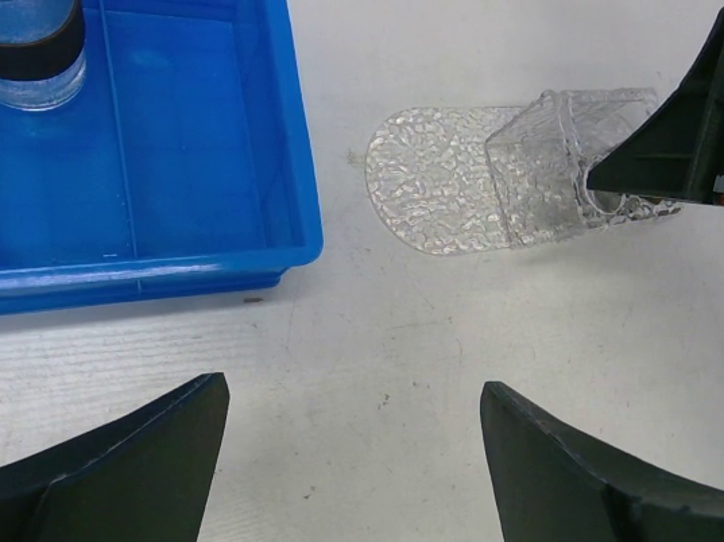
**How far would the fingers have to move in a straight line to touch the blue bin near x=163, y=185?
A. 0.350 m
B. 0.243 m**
B.

